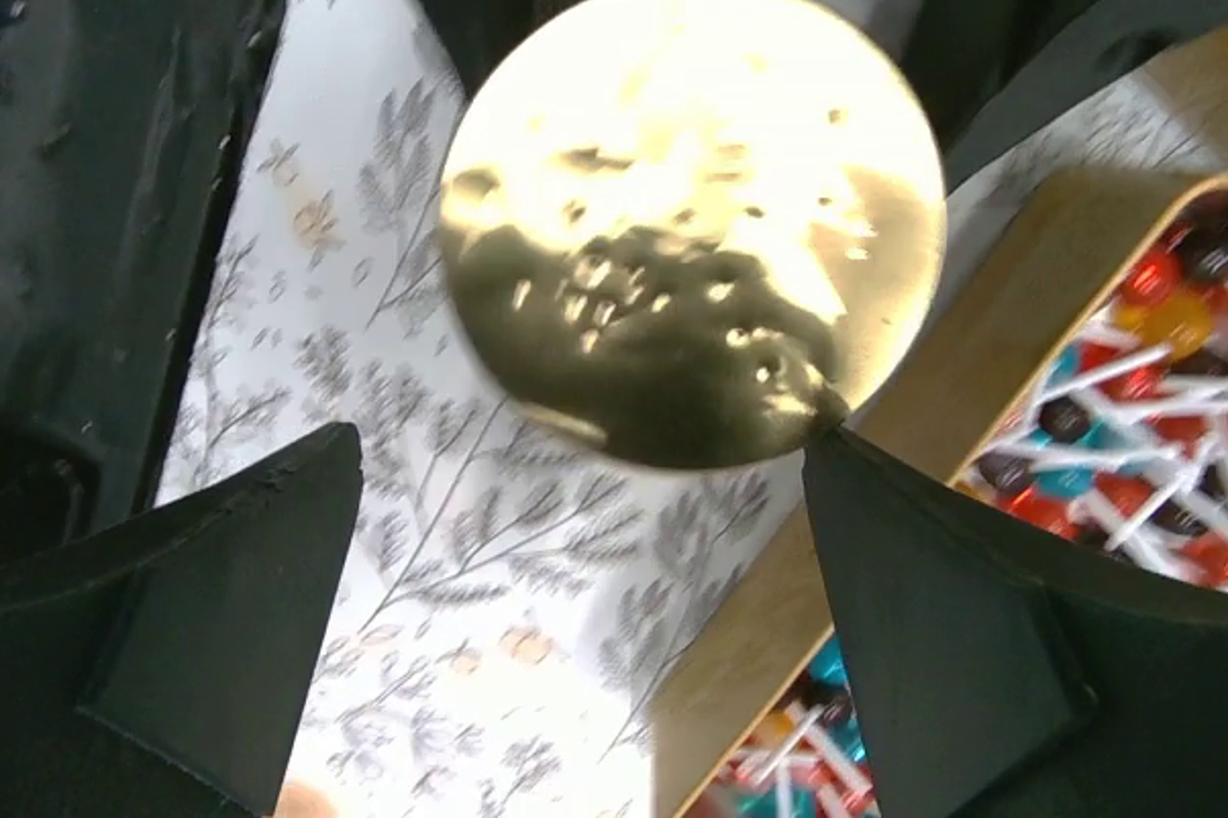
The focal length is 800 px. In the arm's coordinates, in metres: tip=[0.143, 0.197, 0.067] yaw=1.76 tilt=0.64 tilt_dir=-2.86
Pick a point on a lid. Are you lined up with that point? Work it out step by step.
Lid: pixel (690, 217)
Going straight down, the gripper lands at: (580, 440)
Offset right in the image ≈ 0.018 m
Offset up in the image ≈ 0.042 m
Image right, in the arm's axes = (cos(yaw), sin(yaw)) = (cos(1.76), sin(1.76)) = (-0.188, 0.982)
Image up, in the arm's axes = (-sin(yaw), cos(yaw)) = (-0.982, -0.188)
Move = offset right * image right + offset up * image up = 0.018 * (-0.188, 0.982) + 0.042 * (-0.982, -0.188) = (-0.045, 0.010) m
Goal = tip + move = (0.143, 0.197) + (-0.045, 0.010) = (0.098, 0.207) m
Length of the move = sqrt((-0.045)^2 + 0.010^2) = 0.046 m
Lined up (within 0.02 m)? 0.046 >= 0.02, so no
